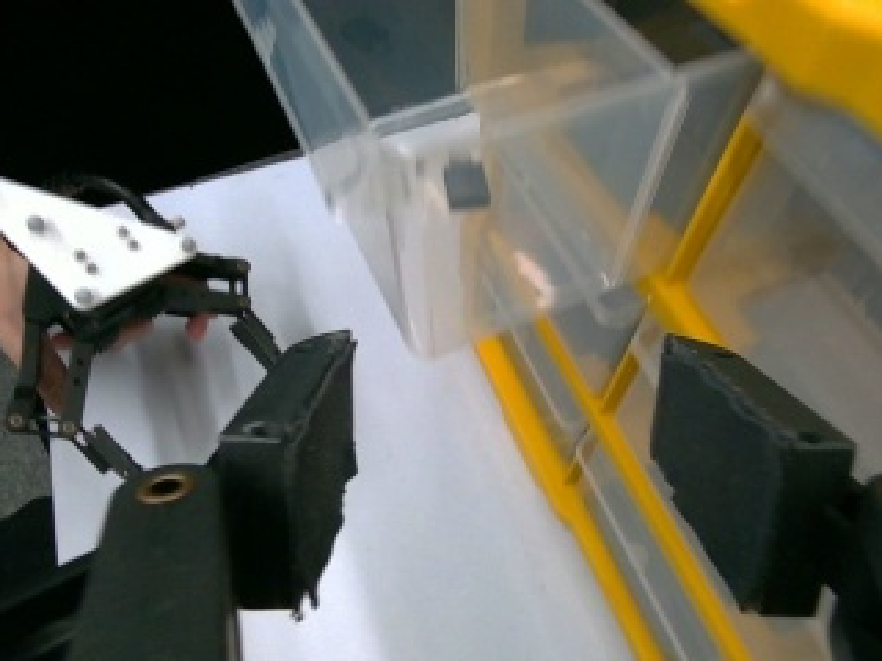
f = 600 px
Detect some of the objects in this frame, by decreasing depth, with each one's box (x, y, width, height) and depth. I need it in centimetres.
1. clear plastic box: [485, 281, 102, 179], 30.7 cm
2. clear plastic box: [579, 435, 140, 223], 25.6 cm
3. clear plastic box: [551, 286, 94, 111], 25.6 cm

